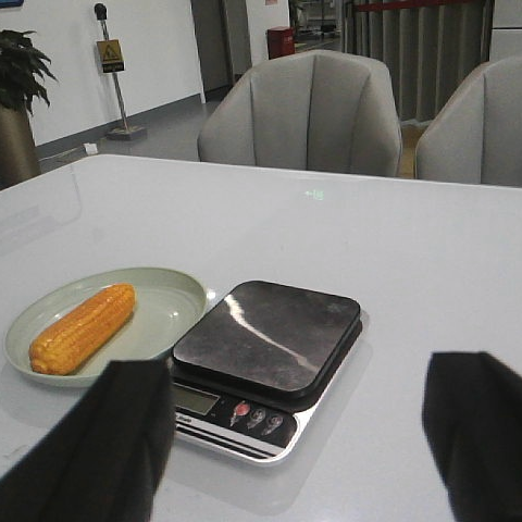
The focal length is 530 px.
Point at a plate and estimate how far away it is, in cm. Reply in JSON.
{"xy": [172, 299], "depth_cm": 59.9}
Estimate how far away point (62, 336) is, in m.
0.487
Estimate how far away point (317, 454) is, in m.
0.403
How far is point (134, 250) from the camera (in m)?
0.750
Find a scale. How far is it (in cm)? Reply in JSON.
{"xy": [253, 369], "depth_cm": 43.7}
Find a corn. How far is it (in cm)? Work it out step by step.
Pixel: (75, 337)
Edges: (33, 370), (134, 290)
Size in the image = √((134 − 33)² + (370 − 290)²) = 129 px
Physical size ≈ 12.8 cm
Distance = focal length × physical size ÷ size in the image = 530 × 12.8 ÷ 129 = 52.6 cm
